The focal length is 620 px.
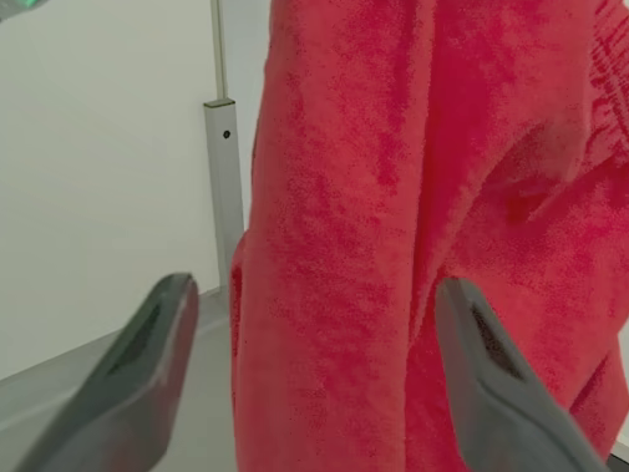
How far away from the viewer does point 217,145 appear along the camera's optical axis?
2.782 ft

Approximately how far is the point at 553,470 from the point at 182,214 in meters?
0.804

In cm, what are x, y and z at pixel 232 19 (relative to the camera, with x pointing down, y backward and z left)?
(-28.7, -81.1, 11.1)

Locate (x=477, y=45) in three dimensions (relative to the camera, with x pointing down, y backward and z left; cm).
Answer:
(-4.0, -12.8, -3.4)

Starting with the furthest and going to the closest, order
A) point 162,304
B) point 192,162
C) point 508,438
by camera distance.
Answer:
point 192,162, point 162,304, point 508,438

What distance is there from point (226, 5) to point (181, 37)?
81 millimetres

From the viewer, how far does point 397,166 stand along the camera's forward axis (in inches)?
4.52

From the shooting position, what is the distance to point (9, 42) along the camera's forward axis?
0.627 m

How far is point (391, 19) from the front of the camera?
0.396 feet

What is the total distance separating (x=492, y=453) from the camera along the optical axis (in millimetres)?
81

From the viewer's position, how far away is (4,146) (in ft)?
2.142

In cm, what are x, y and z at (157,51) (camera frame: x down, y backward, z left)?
(-22.6, -75.2, 19.5)

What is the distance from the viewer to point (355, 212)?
0.113 m

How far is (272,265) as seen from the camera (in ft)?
0.375

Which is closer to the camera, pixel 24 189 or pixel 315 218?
pixel 315 218

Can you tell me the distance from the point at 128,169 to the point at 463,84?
696 millimetres

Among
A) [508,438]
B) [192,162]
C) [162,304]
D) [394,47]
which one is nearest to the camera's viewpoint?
[508,438]

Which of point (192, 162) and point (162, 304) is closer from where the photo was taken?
point (162, 304)

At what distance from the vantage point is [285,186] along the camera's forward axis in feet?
0.375

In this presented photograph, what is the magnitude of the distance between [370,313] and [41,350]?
74.3cm

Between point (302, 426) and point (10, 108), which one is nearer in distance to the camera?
point (302, 426)

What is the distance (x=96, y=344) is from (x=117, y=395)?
780 millimetres
